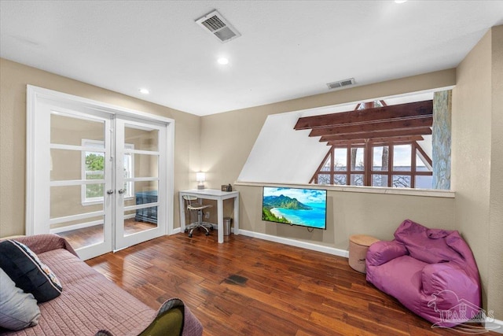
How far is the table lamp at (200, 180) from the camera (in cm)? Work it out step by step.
Edges: (200, 171), (200, 189)
Physical span ≈ 40.7 cm
Span in pixels = 189 - 171 = 18 px
Focal length ≈ 200 px
Depth = focal length × physical span / span in pixels = 200 × 40.7 / 18 = 452.2 cm
